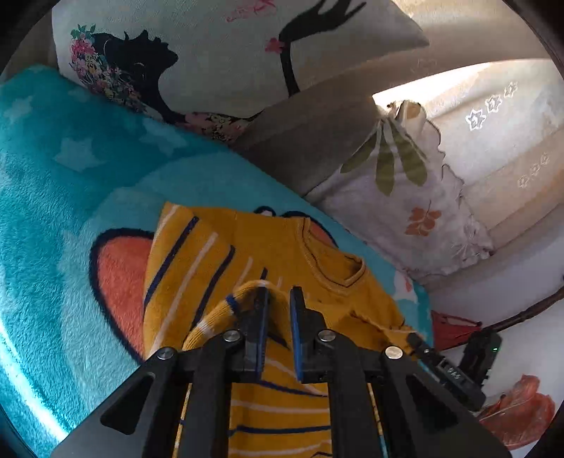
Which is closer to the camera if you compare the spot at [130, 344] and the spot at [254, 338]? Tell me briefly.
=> Should be the spot at [254, 338].
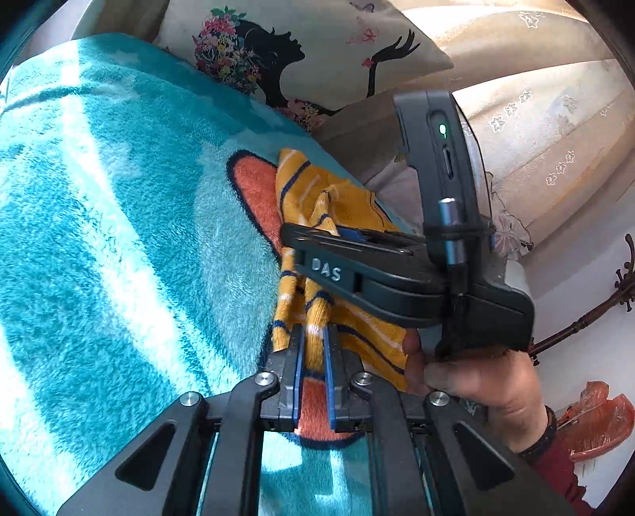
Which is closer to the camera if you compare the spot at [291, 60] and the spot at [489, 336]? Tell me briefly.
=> Should be the spot at [489, 336].
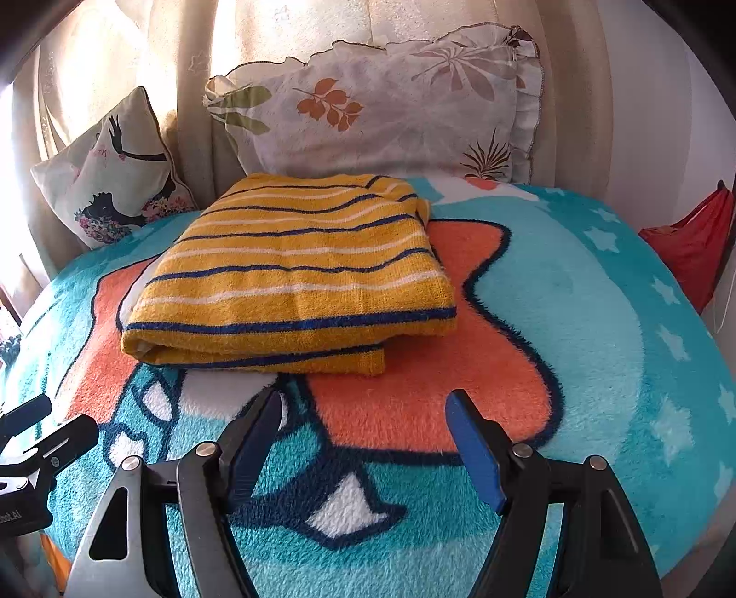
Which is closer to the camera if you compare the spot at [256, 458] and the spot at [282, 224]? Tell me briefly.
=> Should be the spot at [256, 458].
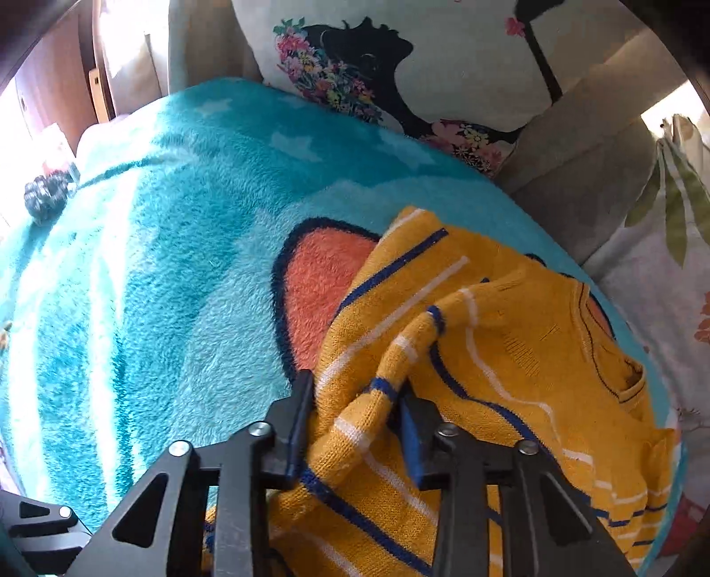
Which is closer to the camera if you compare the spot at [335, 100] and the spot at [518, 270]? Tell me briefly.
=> Should be the spot at [518, 270].
